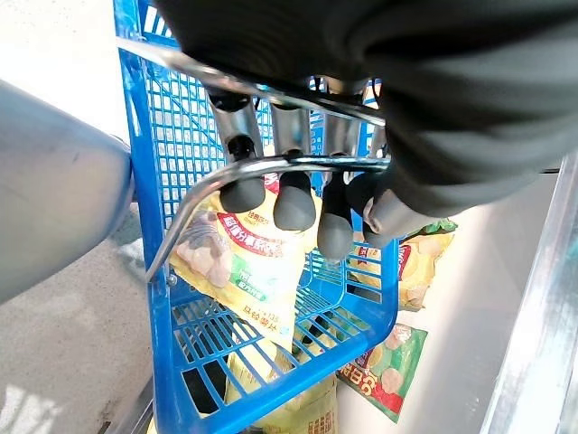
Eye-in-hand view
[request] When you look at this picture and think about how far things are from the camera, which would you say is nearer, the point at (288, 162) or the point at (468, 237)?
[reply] The point at (288, 162), I think.
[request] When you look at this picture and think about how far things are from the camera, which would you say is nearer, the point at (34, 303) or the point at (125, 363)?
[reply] The point at (34, 303), I think.
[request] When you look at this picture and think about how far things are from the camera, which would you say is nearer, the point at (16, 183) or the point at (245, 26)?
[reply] The point at (245, 26), I think.
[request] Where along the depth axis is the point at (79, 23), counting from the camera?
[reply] 54.2 cm or so.
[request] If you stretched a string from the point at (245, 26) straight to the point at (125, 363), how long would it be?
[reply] It's about 71.4 cm.
